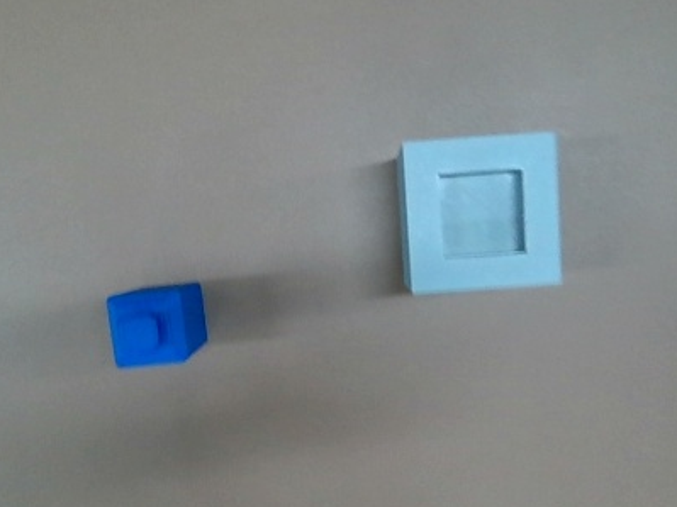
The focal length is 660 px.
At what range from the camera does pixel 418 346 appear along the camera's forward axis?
0.468 meters

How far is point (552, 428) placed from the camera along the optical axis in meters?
0.467

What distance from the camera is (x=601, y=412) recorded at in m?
0.465

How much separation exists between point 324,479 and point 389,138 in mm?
252

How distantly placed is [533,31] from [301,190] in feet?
0.636

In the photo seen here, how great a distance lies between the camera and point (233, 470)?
477 millimetres

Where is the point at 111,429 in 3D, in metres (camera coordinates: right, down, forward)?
(-0.167, 0.130, 0.479)

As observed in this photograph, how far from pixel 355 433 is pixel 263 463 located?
7.2cm

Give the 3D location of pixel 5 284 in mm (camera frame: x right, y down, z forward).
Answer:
(-238, 23, 477)

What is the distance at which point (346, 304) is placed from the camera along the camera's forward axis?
46.9 cm

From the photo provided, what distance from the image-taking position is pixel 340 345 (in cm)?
47.0

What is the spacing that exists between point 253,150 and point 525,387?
0.259m

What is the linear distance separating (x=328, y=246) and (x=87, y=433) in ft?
0.739

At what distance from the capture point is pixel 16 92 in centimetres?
47.2

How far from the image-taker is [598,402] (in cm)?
46.5

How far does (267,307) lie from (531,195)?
7.87 inches

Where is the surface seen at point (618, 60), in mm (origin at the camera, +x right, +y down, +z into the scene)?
(194, -134, 456)

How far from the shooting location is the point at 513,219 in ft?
1.300
